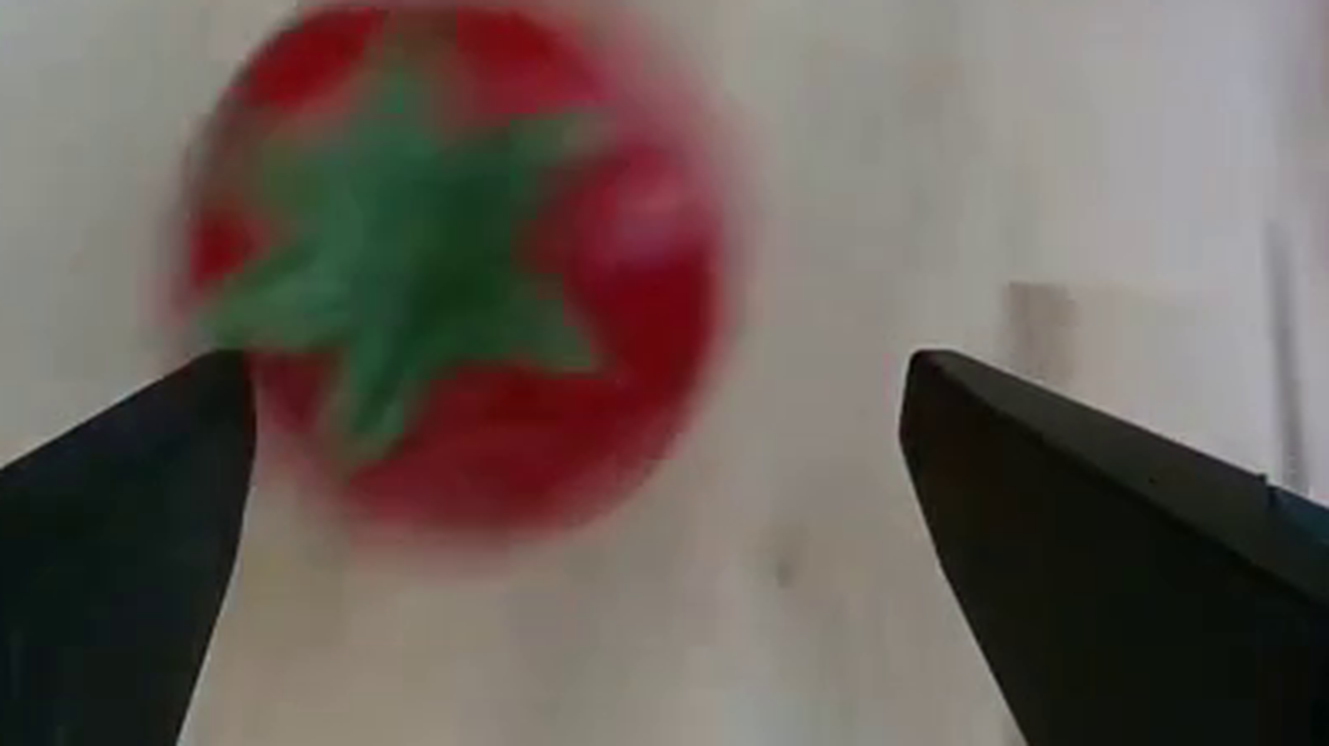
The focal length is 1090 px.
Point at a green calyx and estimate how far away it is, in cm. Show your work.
Location: (394, 284)
Opposite edges: (254, 196), (595, 347)
Span in pixels = √((595 - 254)² + (347 - 196)²) = 373 px
Real span ≈ 4.1 cm
Distance = focal length · real span / span in pixels = 1090 · 4.1 / 373 = 12.0 cm
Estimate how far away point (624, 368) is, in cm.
11.8
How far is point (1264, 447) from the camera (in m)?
0.171
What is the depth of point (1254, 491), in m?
0.075
